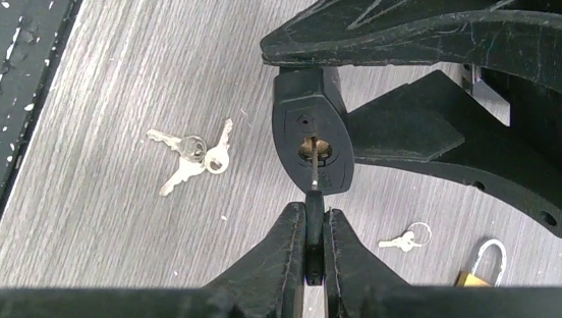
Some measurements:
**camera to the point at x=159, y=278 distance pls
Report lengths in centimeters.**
30.6 cm

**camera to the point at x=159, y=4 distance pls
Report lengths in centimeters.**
29.4 cm

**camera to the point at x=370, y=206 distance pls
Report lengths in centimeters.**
38.6 cm

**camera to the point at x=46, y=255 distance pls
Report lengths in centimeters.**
27.4 cm

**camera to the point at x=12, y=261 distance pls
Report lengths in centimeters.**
26.6 cm

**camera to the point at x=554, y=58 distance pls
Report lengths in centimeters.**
11.2 cm

